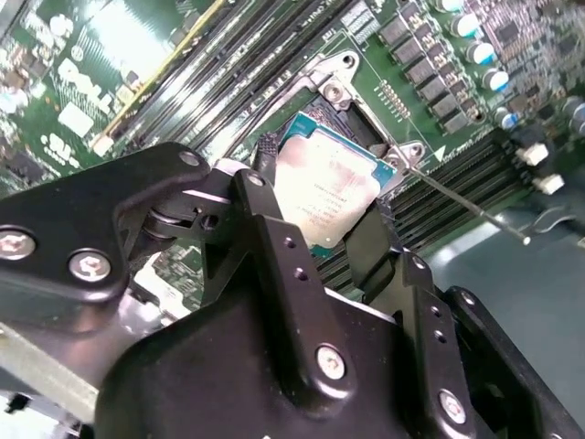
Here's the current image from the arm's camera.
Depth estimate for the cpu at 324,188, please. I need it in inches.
5.6 in
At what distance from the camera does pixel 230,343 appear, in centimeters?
6.4 cm
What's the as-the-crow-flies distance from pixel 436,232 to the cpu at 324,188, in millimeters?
97 mm
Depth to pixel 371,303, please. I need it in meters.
0.121 m
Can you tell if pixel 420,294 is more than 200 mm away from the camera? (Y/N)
N
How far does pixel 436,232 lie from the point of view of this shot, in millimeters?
206 mm
